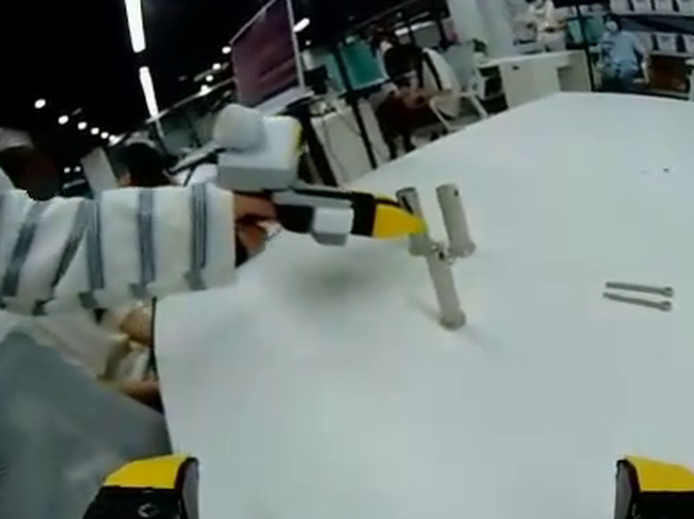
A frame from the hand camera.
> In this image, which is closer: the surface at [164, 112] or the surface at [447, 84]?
the surface at [447, 84]
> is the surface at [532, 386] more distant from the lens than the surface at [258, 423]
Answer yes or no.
no
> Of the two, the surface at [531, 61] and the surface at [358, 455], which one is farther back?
the surface at [531, 61]
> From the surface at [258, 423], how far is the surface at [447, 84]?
238.2 cm
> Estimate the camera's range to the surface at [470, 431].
18.0 cm
